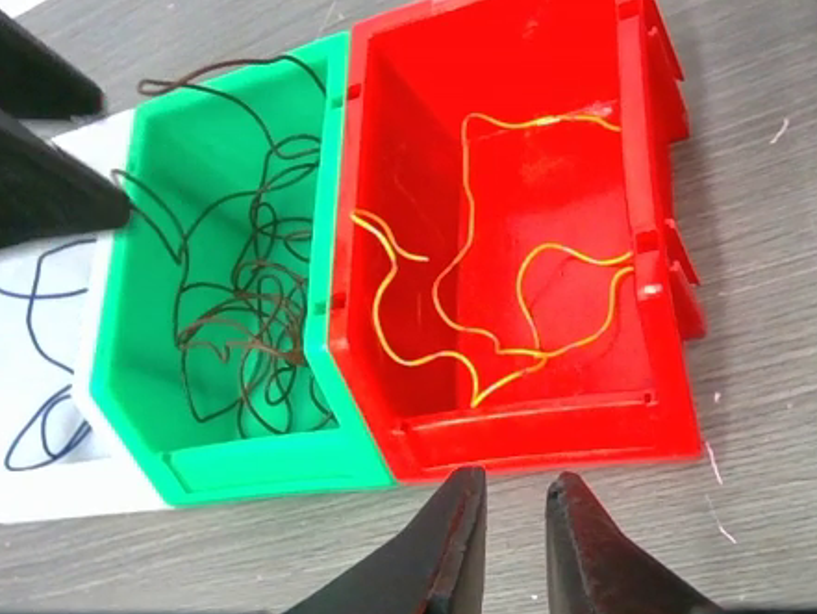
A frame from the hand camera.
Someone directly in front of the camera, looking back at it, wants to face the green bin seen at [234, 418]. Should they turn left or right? right
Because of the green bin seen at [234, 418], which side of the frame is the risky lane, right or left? left
